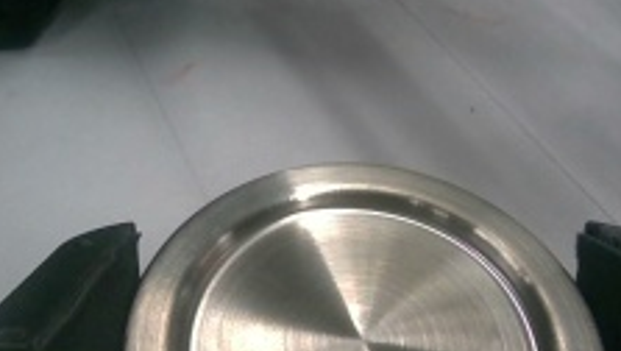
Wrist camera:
The estimated depth of pixel (619, 132) from the camera is 179 millimeters.
Checking pixel (619, 318) against pixel (299, 157), the one with less depth is pixel (619, 318).
The range from the camera to pixel (274, 277) is 84 millimeters.
Of pixel (213, 238) and pixel (552, 40), the more remote from the camera is pixel (552, 40).
The depth of pixel (591, 23) is 214 millimeters.
The direct distance between pixel (552, 40) and pixel (619, 318) works out to 145 millimeters.
